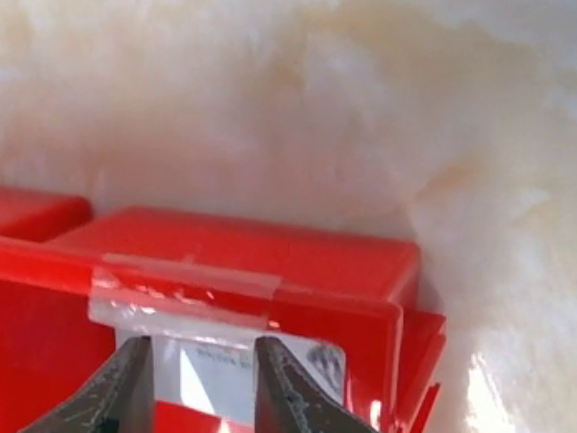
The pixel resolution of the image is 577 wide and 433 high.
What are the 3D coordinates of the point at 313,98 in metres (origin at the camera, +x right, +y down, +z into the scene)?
(0.007, -0.036, 0.220)

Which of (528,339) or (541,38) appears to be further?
(528,339)

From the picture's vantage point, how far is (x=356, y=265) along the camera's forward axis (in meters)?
0.20

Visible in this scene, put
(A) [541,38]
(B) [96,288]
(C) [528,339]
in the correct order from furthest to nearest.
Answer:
(C) [528,339]
(A) [541,38]
(B) [96,288]

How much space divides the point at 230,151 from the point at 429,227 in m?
0.07

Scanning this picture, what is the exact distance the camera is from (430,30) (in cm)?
20.3

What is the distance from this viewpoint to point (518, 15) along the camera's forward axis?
19.4 cm

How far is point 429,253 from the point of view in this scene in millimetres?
219

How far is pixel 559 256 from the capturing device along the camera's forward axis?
0.673 ft

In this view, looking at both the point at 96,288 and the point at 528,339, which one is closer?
the point at 96,288

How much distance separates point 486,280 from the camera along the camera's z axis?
0.703 feet

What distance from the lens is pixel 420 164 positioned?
213 millimetres

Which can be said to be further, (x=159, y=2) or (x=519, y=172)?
(x=159, y=2)

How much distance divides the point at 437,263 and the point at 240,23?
9.4cm

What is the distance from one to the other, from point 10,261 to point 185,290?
0.164ft

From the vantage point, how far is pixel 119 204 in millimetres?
257

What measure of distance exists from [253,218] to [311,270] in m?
0.05

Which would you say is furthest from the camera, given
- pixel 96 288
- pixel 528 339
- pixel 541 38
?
pixel 528 339

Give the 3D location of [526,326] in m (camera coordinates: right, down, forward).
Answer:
(0.069, 0.032, 0.213)

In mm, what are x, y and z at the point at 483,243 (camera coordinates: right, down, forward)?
(56, 8, 212)

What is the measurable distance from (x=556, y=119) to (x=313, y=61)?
70 millimetres

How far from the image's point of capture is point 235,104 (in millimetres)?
230

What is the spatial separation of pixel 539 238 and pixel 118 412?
0.15m
